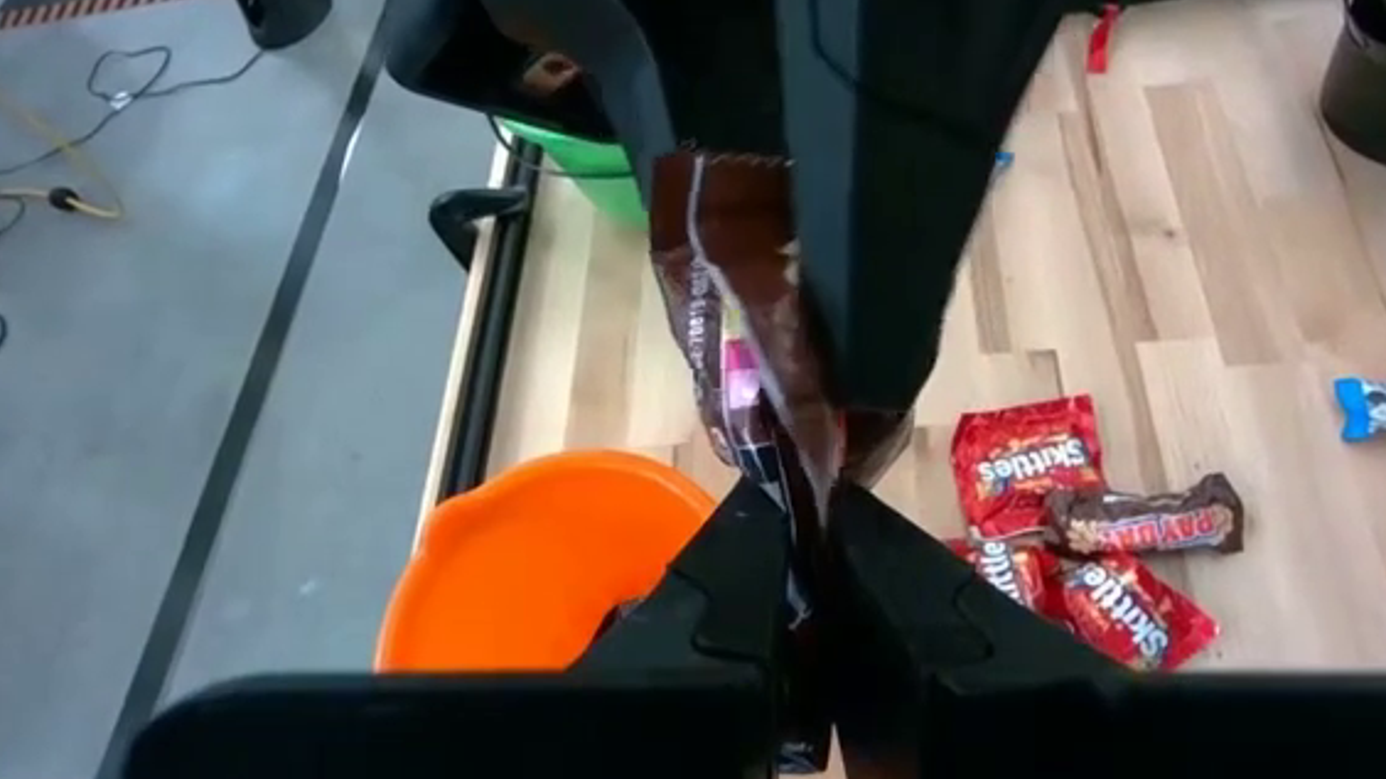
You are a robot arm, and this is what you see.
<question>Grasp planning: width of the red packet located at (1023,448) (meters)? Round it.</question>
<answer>Maybe 0.08 m.</answer>
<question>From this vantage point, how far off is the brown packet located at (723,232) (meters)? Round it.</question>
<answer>Its depth is about 0.10 m.</answer>
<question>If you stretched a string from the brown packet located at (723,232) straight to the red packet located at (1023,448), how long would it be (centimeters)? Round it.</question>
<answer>Estimated: 38 cm.</answer>
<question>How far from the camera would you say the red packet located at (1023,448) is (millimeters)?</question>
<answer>440 mm from the camera.</answer>
